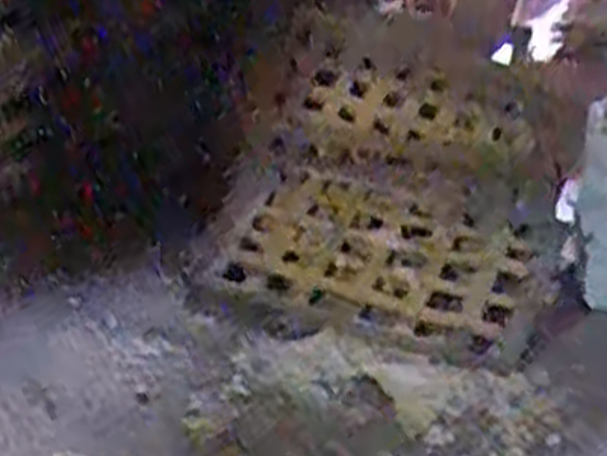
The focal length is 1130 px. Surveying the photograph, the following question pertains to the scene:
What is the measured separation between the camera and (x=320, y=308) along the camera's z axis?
173.3cm

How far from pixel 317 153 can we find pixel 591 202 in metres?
0.452

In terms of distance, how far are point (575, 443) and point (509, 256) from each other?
40.1 cm

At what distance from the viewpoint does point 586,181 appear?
1.743m

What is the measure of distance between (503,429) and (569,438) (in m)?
0.082

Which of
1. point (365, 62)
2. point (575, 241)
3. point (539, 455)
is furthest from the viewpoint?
point (365, 62)

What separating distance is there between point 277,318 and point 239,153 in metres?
0.302

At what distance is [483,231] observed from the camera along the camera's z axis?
1.844m

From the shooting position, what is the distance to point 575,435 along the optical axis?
1438 millimetres

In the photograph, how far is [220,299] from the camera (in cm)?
173.2

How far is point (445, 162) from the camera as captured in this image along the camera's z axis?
1.925 metres

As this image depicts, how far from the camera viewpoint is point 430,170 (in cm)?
189.7

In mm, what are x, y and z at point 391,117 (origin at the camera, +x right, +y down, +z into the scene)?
(145, -183, 1894)

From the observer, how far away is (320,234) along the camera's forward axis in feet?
5.905

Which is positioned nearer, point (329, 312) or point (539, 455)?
point (539, 455)

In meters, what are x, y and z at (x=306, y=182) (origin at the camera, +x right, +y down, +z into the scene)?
(0.005, -0.075, 1.875)

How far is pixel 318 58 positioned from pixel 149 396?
2.183ft

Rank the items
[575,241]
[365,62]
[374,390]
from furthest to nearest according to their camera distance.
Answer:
[365,62] > [575,241] > [374,390]

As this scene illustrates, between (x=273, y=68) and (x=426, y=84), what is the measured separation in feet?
0.853

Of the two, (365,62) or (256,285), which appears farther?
(365,62)

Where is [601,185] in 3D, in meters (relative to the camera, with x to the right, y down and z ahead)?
(0.437, -0.062, 1.696)

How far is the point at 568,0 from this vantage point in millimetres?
2429
